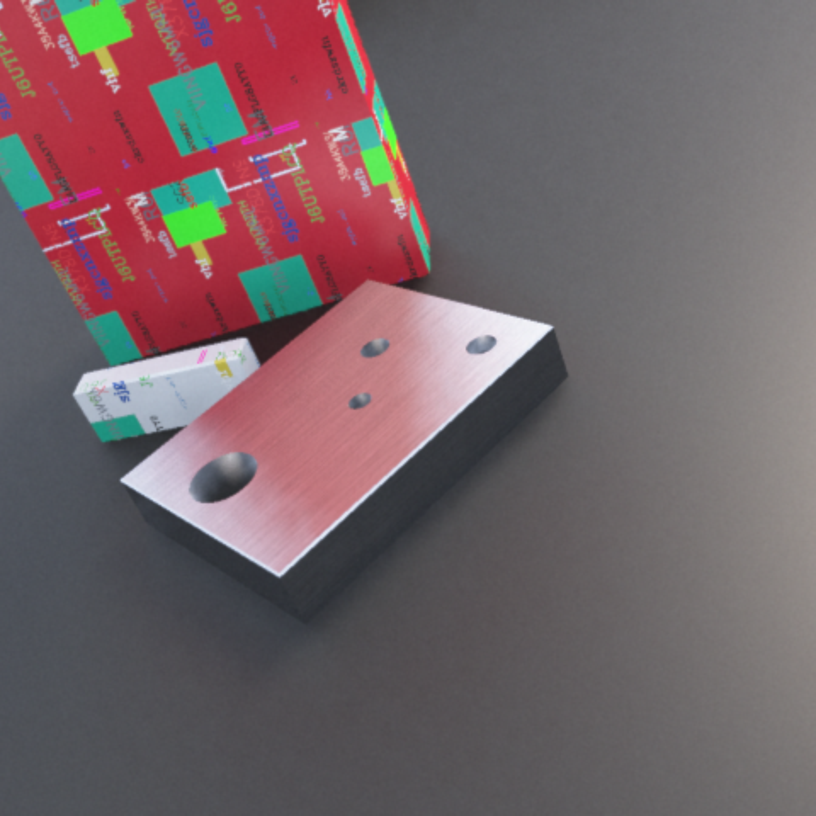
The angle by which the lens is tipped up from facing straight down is 55°.
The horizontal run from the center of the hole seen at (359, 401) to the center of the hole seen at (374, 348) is 1 inch.
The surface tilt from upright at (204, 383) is 0°.
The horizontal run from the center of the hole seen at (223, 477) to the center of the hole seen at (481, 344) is 3 inches.
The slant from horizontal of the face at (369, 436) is 0°.
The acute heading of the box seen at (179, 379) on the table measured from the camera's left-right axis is 7°.
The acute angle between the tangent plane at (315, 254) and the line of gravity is 0°.
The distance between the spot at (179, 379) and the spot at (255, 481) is 3 inches.
